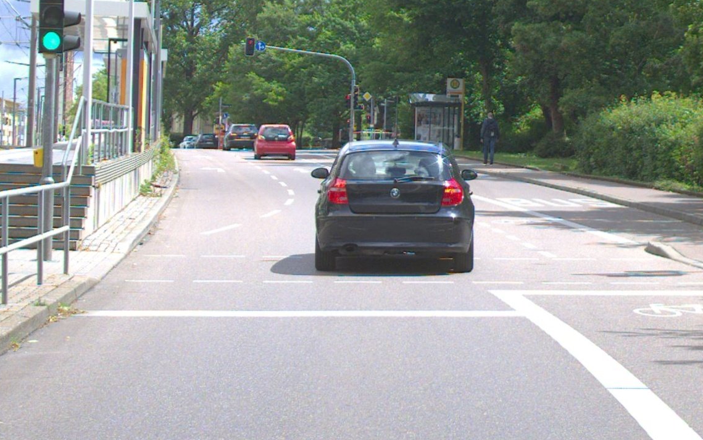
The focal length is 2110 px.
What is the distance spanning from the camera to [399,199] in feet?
70.7

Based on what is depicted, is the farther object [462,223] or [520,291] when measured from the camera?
[462,223]

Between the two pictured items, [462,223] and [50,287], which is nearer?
[50,287]

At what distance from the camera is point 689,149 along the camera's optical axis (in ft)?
169

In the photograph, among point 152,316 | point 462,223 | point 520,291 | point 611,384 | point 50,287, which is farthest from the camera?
point 462,223

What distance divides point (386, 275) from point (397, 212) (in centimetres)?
102

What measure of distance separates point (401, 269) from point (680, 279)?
10.3ft

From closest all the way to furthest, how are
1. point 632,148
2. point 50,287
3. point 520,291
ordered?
point 50,287 → point 520,291 → point 632,148

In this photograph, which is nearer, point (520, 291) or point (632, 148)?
point (520, 291)

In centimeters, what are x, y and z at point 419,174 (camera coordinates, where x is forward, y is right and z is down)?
(2207, 71, -47)

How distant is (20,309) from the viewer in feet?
53.4

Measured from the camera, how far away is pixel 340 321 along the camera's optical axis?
16.9 meters

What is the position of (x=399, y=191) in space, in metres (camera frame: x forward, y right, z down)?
(21.67, 0.49, -0.29)

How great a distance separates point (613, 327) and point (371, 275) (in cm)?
609

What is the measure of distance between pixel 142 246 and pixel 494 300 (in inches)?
299

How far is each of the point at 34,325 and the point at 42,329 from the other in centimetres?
30

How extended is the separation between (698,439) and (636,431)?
15.1 inches

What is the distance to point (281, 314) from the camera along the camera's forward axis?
17514 millimetres

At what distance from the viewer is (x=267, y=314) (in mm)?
17508

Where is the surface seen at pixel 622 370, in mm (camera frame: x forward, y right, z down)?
(13541, 1737, 957)

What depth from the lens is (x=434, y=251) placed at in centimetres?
2156

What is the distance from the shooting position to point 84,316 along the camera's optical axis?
682 inches

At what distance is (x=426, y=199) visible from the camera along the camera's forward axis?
21.5 metres
